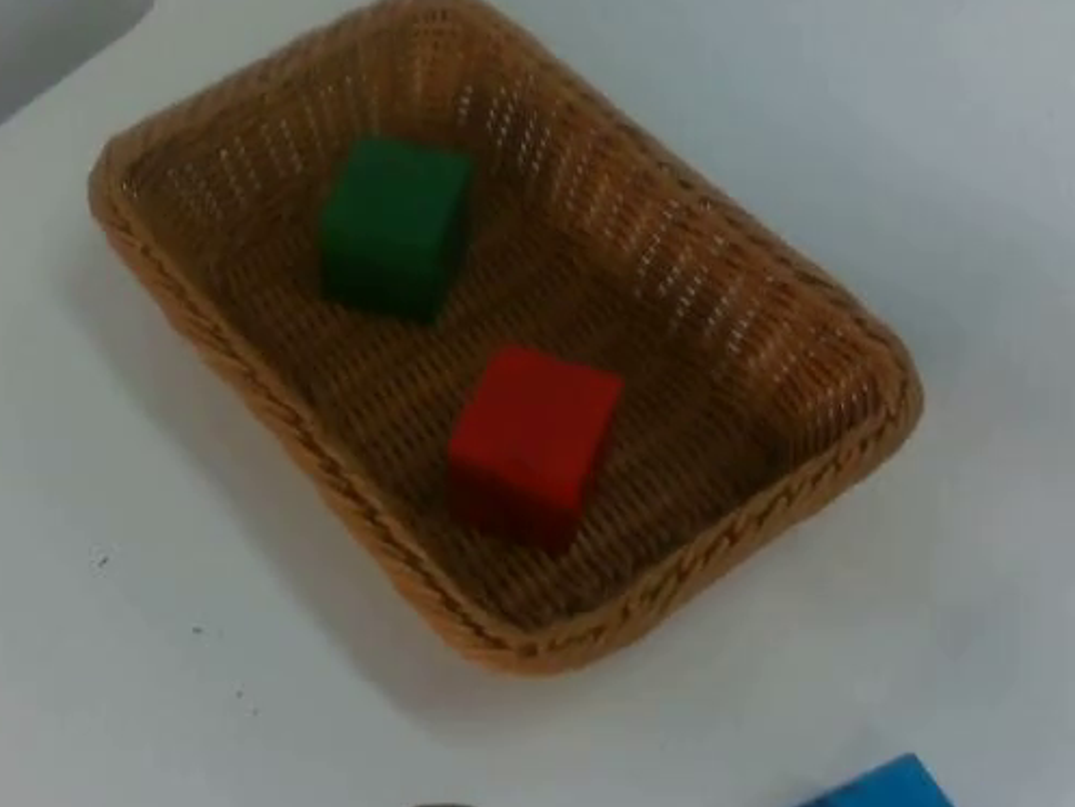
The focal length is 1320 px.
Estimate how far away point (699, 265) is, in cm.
51.9
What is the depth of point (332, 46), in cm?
56.5
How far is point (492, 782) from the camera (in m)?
0.46
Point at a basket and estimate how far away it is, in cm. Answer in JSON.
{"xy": [775, 390], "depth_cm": 51.2}
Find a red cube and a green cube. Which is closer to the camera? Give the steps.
Red cube: pixel (528, 438), depth ≈ 46.3 cm
Green cube: pixel (394, 226), depth ≈ 51.5 cm
Depths: 46.3 < 51.5
Answer: red cube
